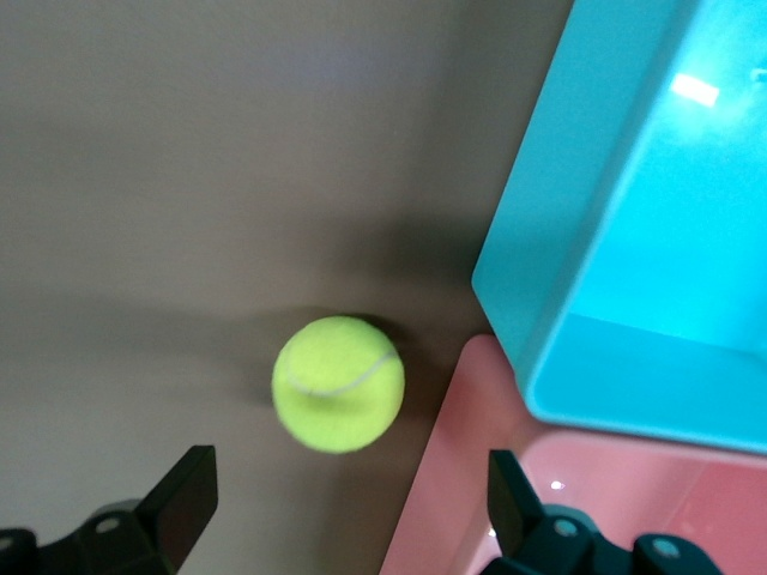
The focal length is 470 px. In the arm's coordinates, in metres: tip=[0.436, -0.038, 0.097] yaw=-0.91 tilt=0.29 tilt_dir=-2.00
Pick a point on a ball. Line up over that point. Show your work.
Ball: at (338, 385)
Where the gripper would land: (345, 376)
Offset right in the image ≈ -0.004 m
Offset up in the image ≈ -0.003 m
Image right, in the arm's axes = (cos(yaw), sin(yaw)) = (cos(-0.91), sin(-0.91)) = (0.614, -0.790)
Image up, in the arm's axes = (-sin(yaw), cos(yaw)) = (0.790, 0.614)
Move = offset right * image right + offset up * image up = -0.004 * (0.614, -0.790) + (-0.003) * (0.790, 0.614) = (-0.005, 0.001) m
Target = tip + move = (0.436, -0.038) + (-0.005, 0.001) = (0.431, -0.037) m
Length of the move = sqrt((-0.005)^2 + 0.001^2) = 0.005 m
Lined up before the move (within 0.02 m)? 0.005 < 0.02, so yes
